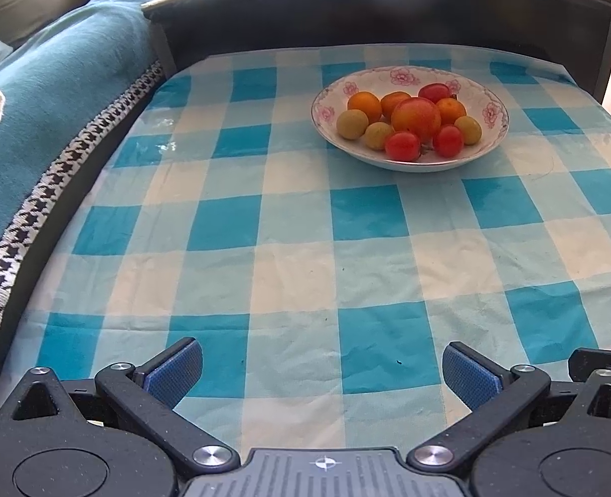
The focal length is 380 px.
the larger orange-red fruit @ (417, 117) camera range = 29.5 cm
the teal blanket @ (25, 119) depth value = 25.4 cm
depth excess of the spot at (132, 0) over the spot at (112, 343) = 23.3 cm
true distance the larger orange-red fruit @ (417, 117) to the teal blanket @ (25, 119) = 35.1 cm
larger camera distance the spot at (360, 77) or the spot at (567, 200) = the spot at (360, 77)
